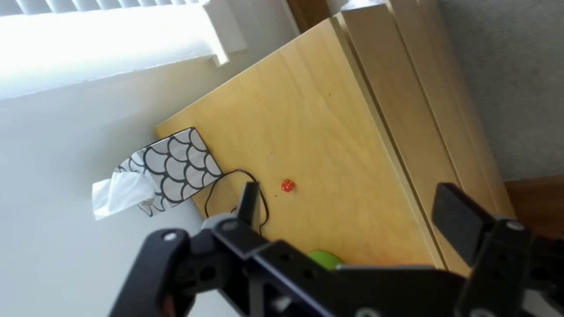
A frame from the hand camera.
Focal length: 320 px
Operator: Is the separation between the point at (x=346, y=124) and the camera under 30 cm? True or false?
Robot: False
